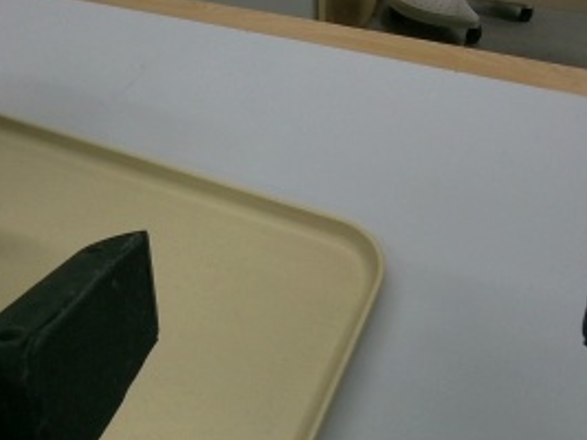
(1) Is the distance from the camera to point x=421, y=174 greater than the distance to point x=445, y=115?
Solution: no
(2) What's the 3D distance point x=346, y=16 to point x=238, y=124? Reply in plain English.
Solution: About 1459 mm apart.
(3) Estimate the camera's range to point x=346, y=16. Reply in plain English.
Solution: It's roughly 1639 mm from the lens.
